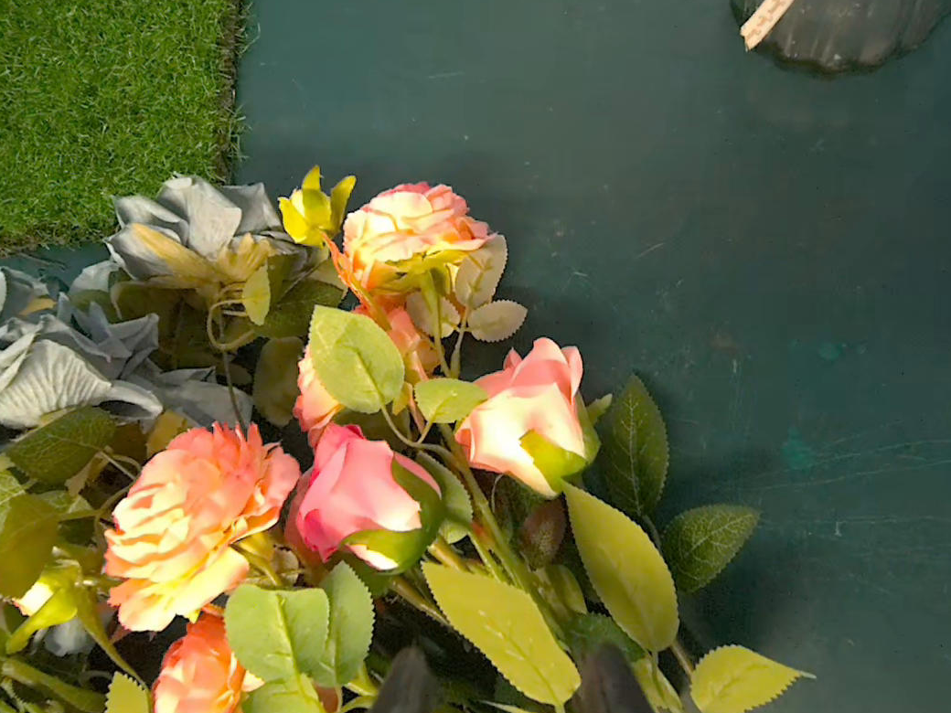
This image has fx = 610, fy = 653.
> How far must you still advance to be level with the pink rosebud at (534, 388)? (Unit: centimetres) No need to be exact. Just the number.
16
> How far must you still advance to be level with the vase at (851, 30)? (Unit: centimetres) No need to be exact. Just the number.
23
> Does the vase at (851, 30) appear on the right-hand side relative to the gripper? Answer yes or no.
Yes
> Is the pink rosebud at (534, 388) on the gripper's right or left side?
right
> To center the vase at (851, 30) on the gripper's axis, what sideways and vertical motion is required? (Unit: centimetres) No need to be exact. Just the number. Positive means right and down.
15, -8
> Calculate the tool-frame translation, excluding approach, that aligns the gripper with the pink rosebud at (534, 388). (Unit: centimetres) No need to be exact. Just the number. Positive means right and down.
1, 4
